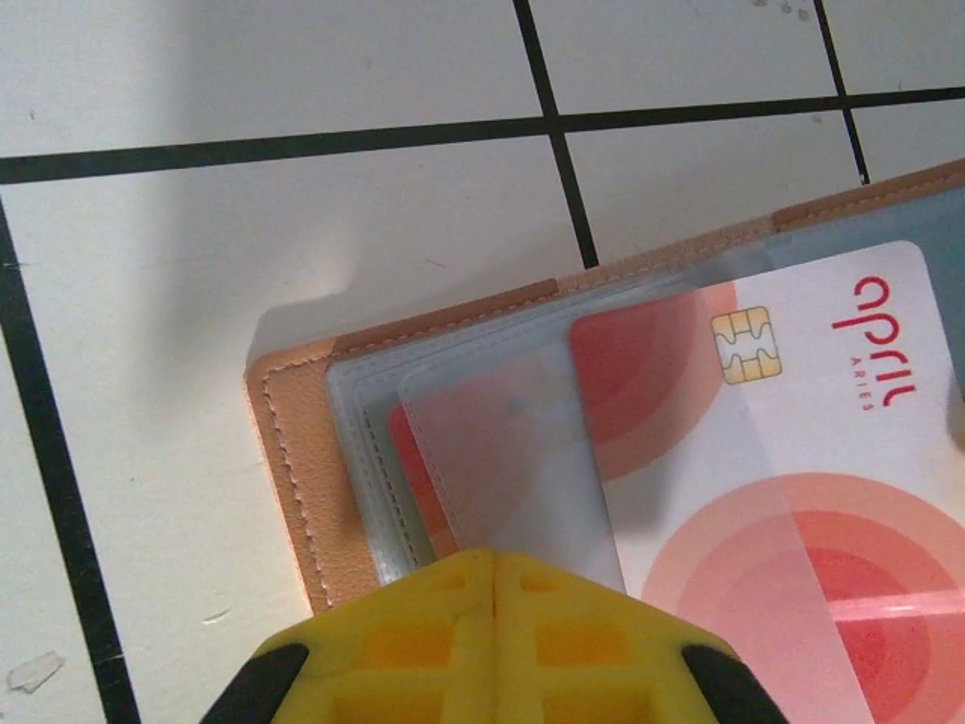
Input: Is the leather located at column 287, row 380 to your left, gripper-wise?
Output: yes
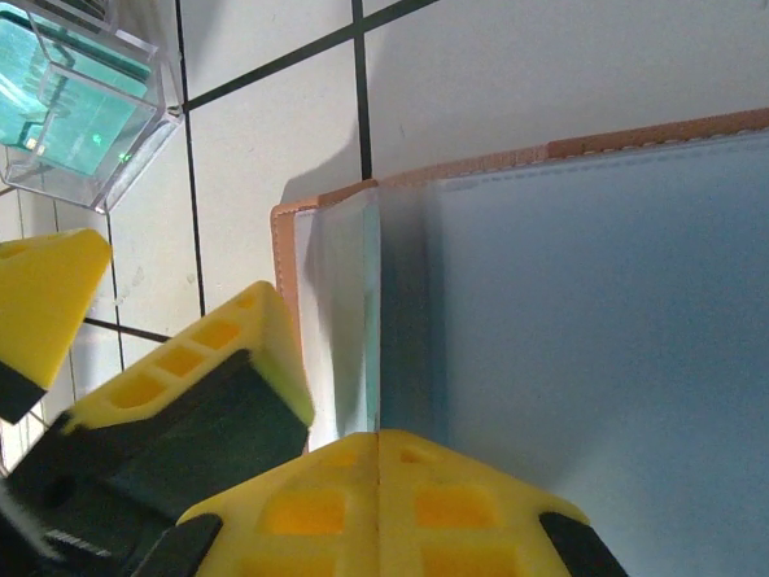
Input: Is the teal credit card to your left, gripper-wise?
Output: yes
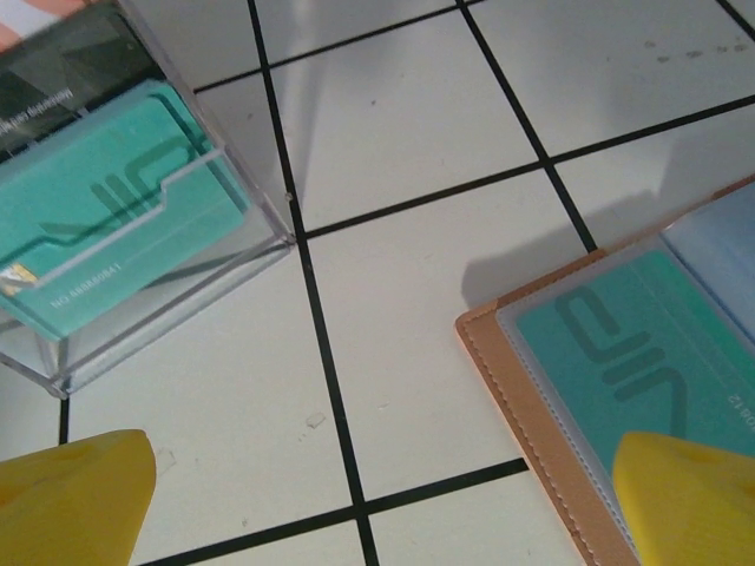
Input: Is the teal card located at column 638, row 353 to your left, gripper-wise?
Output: no
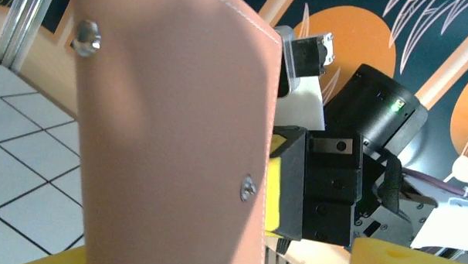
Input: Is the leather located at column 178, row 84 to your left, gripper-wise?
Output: yes
